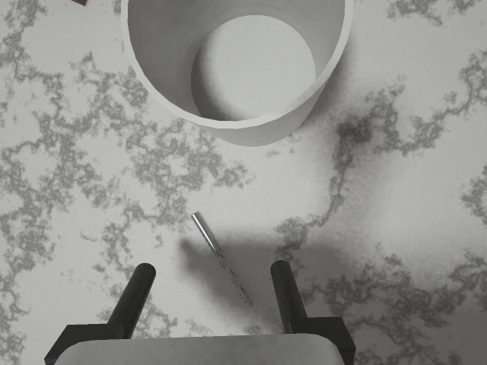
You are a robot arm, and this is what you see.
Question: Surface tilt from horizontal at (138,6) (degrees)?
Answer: 90 degrees

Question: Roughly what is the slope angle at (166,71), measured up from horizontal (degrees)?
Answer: 90 degrees

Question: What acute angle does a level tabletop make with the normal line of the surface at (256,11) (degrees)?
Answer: 1 degree

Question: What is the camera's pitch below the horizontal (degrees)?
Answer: 83 degrees

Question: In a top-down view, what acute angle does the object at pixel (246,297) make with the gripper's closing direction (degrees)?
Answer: 58 degrees

